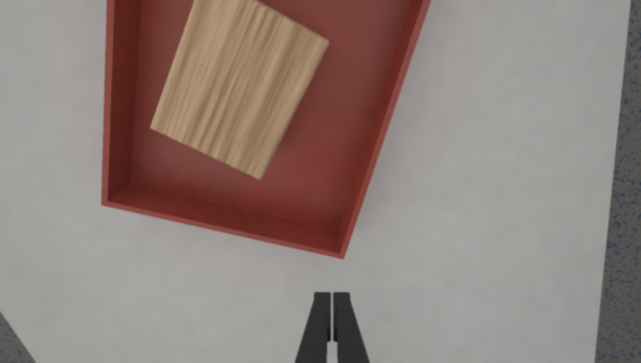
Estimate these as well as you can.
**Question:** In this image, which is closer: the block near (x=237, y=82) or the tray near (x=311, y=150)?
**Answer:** the block

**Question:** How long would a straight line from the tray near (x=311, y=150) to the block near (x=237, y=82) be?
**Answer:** about 0.058 meters

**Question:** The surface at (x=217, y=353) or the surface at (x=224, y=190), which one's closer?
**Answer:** the surface at (x=224, y=190)

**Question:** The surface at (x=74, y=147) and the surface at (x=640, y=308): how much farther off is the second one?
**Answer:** about 0.037 meters

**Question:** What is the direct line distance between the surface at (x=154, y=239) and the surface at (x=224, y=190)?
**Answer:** about 0.053 meters

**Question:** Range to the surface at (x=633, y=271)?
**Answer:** about 0.210 meters

